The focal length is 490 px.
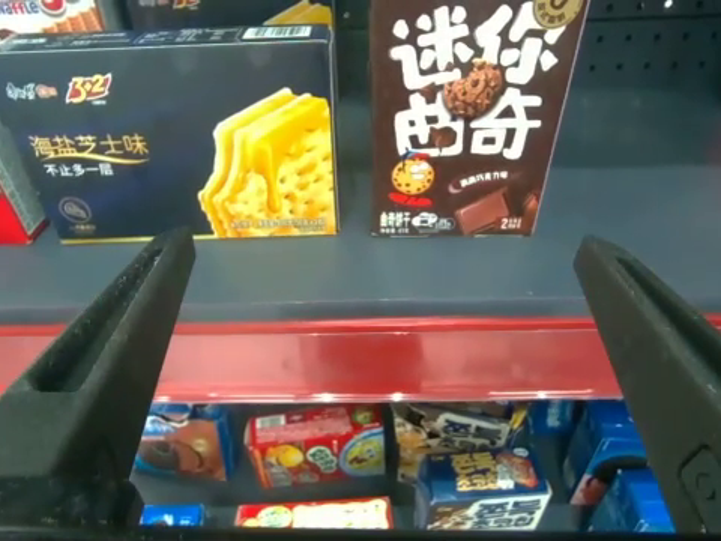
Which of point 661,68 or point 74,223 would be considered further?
point 661,68

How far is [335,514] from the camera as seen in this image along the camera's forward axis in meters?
0.486

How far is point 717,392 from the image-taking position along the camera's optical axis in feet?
0.257

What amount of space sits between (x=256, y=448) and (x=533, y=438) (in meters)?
0.339

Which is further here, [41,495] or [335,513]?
[335,513]

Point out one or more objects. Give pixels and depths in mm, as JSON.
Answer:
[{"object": "brown cookie box", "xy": [473, 113], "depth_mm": 231}, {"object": "dark cracker box", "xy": [165, 136], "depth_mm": 240}]

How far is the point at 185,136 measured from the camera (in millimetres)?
240

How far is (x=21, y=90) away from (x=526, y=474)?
46.3 centimetres

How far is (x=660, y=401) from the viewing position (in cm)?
9.1

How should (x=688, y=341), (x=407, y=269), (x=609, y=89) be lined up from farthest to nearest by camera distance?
(x=609, y=89) → (x=407, y=269) → (x=688, y=341)

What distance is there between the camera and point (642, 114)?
411mm

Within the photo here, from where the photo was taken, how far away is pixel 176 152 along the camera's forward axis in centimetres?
24.5

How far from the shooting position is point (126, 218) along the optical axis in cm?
27.2

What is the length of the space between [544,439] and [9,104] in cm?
62.0

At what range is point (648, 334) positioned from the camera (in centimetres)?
9.4

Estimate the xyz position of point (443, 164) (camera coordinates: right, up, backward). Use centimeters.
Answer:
(4.2, 5.3, -24.8)

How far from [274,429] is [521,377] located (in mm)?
397

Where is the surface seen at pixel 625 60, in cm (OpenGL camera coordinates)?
(24.0, 19.0, -45.2)
